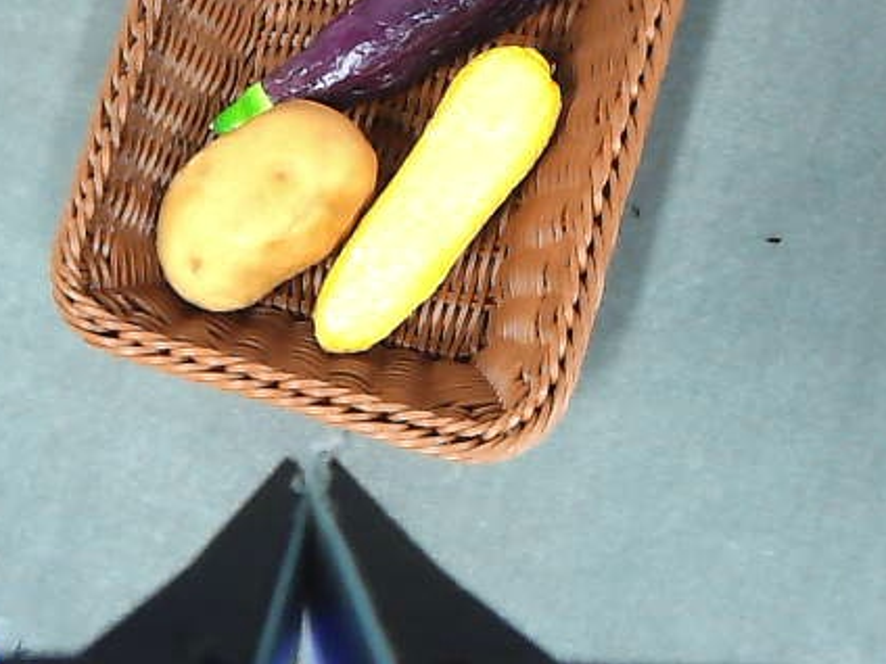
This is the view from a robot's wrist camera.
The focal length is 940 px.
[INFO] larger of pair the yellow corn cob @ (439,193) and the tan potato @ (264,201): The yellow corn cob.
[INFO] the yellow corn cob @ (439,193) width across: 0.039 meters.
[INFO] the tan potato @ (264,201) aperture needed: 0.060 meters.
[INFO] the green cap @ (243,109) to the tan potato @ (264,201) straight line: 0.058 meters.
